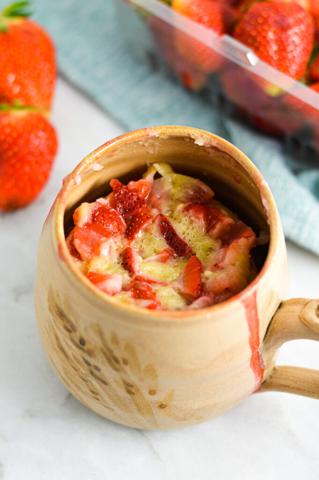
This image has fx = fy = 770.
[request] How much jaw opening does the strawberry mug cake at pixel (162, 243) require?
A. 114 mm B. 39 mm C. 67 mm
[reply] C
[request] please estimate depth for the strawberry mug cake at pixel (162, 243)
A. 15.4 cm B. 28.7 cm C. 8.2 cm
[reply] B
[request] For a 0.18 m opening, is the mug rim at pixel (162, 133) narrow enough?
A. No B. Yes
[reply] B
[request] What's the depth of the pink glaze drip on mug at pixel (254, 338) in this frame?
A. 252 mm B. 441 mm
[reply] A
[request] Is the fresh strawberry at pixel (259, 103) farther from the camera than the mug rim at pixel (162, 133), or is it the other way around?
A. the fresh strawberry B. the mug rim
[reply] A
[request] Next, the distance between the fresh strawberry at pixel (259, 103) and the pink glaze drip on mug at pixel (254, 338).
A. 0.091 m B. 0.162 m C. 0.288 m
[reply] B
